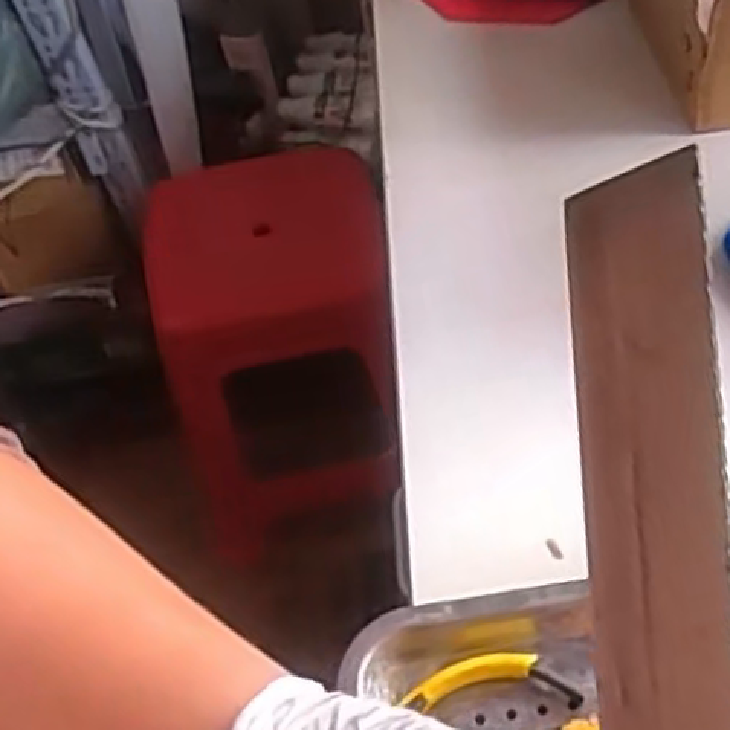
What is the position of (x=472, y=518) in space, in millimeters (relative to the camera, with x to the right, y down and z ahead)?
(71, 99, 674)

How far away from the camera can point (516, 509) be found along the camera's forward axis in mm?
661

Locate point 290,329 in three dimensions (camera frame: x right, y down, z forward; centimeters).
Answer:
(-7.5, -3.9, 120.2)

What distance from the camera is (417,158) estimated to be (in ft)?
2.901

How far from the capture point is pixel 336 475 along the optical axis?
1.445m

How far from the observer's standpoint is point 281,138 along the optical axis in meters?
1.523

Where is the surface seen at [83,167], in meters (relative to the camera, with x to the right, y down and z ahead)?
(-0.349, -0.254, 1.447)

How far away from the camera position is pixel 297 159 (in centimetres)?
138.6

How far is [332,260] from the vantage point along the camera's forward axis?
125.9 centimetres

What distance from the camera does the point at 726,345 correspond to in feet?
2.195

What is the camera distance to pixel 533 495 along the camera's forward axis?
2.165 feet

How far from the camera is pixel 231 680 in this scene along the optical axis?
28.9 centimetres
